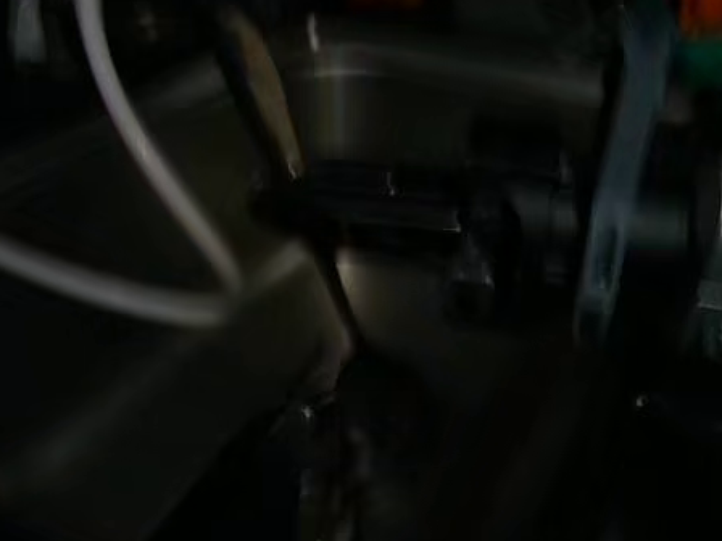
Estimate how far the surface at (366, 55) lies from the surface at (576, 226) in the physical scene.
Looks like 48.4 cm.

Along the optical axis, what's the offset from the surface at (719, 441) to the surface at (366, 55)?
50.0 cm more distance.

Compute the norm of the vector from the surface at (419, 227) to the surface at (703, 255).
Roughly 6.4 cm.

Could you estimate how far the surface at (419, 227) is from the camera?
15.5 cm or so.

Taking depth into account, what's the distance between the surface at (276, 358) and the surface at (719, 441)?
approx 44.9 cm

